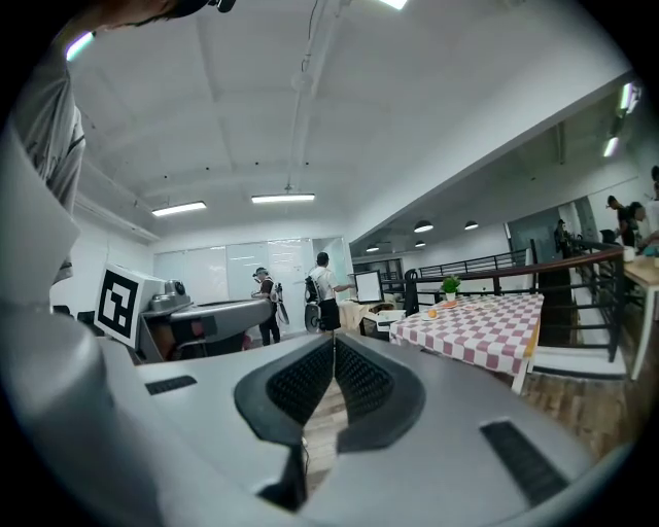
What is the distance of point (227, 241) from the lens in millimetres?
3506

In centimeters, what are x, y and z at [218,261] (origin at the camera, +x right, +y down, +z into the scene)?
(-288.5, 5.2, 338.0)

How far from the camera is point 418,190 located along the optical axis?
200.5cm

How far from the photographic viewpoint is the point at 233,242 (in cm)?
355.3

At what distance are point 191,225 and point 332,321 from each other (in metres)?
4.351

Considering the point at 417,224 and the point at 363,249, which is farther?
the point at 363,249

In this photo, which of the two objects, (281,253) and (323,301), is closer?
(323,301)

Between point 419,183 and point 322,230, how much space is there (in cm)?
281.2

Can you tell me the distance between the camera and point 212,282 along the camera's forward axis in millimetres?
3262

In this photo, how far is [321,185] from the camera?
3.959 m

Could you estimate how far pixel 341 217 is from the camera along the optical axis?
449.2cm

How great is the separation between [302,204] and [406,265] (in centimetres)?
719.5

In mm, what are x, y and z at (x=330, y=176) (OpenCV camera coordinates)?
(-91, -2107, 3637)

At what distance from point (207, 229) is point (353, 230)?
13.023ft

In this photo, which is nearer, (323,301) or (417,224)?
(323,301)

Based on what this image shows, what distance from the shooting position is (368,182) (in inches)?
126.97

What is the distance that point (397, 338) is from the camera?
1140 millimetres
